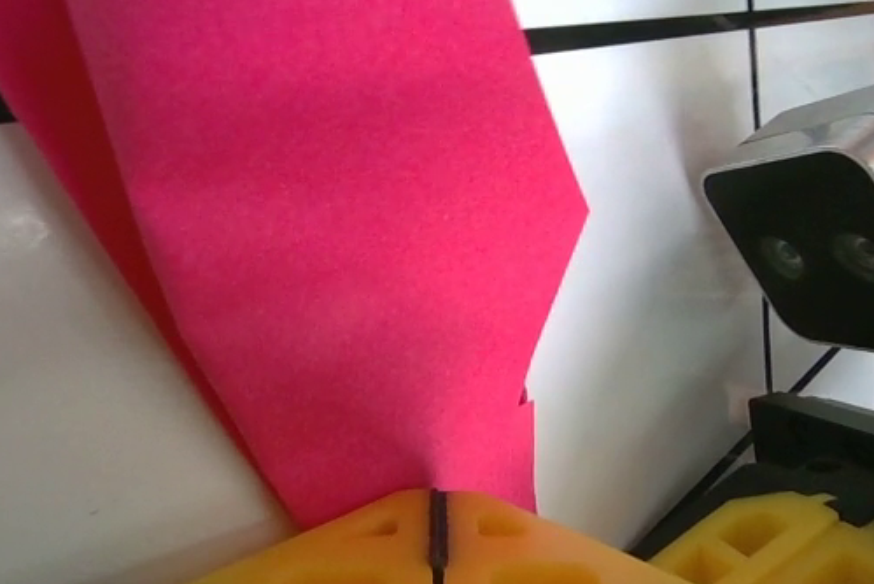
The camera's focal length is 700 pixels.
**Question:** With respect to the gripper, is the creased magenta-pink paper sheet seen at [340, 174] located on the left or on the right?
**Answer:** left

